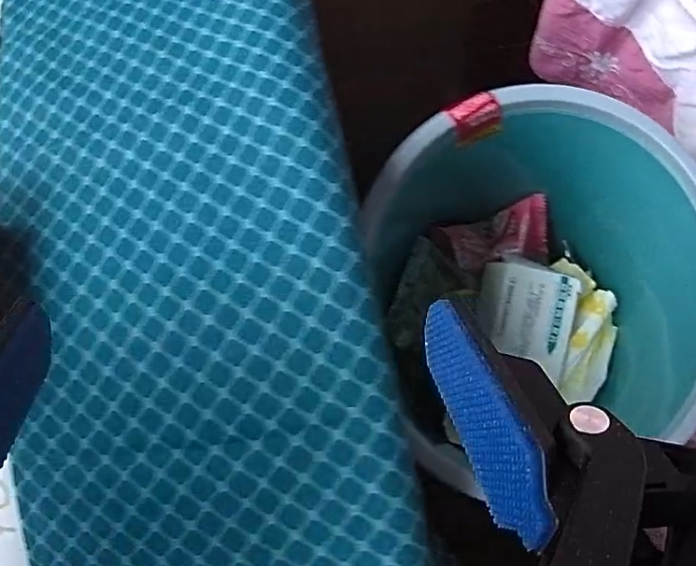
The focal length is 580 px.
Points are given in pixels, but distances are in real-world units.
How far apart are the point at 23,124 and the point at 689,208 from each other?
0.395 meters

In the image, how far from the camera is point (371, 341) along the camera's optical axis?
23.9cm

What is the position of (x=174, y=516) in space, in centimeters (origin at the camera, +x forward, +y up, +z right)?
(22.6, -10.3, -6.8)

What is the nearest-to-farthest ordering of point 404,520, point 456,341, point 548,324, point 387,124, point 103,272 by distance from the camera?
point 456,341 < point 404,520 < point 103,272 < point 548,324 < point 387,124

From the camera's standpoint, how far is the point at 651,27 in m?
0.422

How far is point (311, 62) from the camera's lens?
273mm

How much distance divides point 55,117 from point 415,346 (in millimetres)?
283

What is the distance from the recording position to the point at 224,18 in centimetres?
27.8

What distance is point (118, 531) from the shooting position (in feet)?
0.739

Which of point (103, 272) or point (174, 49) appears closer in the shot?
point (103, 272)

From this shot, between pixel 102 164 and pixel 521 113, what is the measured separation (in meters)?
0.239

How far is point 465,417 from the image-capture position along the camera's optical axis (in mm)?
109

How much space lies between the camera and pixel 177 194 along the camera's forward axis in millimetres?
259

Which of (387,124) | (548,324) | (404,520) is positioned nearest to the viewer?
(404,520)

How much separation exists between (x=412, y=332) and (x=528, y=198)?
0.440 feet

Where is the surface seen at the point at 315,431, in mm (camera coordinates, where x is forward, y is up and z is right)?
(232, -61, -12)

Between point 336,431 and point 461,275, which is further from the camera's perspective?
point 461,275

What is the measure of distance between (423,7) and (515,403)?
91.6cm

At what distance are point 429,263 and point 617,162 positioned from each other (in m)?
0.152

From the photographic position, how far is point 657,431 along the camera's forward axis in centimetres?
28.5

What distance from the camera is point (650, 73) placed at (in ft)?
1.486

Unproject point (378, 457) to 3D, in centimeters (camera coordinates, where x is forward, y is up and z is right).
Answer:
(22.7, -7.1, 1.4)

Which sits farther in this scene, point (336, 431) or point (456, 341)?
point (336, 431)
